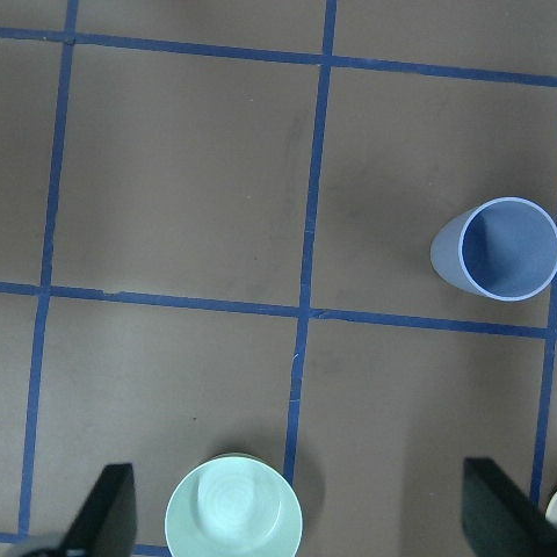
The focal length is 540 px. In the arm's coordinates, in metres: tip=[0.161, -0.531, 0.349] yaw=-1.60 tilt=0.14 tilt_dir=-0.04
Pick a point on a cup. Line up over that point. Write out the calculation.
Cup: at (499, 252)
Where the gripper would land: (269, 357)
Gap right in the picture ~ 0.208 m
Gap up in the picture ~ 0.095 m
Picture right, in the arm's axes = (cos(yaw), sin(yaw)) = (cos(-1.60), sin(-1.60)) = (-0.029, -1.000)
Picture up, in the arm's axes = (-sin(yaw), cos(yaw)) = (1.000, -0.029)
Move = gap right * picture right + gap up * picture up = 0.208 * (-0.029, -1.000) + 0.095 * (1.000, -0.029) = (0.089, -0.211) m
New position = tip + move = (0.161, -0.531) + (0.089, -0.211) = (0.250, -0.742) m
Length of the move = sqrt(0.089**2 + (-0.211)**2) = 0.229 m
Lined up to begin with (within 0.02 m)? 0.229 >= 0.02, so no
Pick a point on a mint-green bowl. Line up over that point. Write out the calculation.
Mint-green bowl: at (233, 507)
Where the gripper would land: (269, 357)
Gap right in the picture ~ -0.036 m
Gap up in the picture ~ -0.141 m
Picture right, in the arm's axes = (cos(yaw), sin(yaw)) = (cos(-1.60), sin(-1.60)) = (-0.029, -1.000)
Picture up, in the arm's axes = (-sin(yaw), cos(yaw)) = (1.000, -0.029)
Move = gap right * picture right + gap up * picture up = -0.036 * (-0.029, -1.000) + (-0.141) * (1.000, -0.029) = (-0.140, 0.040) m
New position = tip + move = (0.161, -0.531) + (-0.140, 0.040) = (0.021, -0.491) m
Length of the move = sqrt((-0.140)**2 + 0.040**2) = 0.146 m
Lined up to begin with (within 0.02 m)? 0.146 >= 0.02, so no
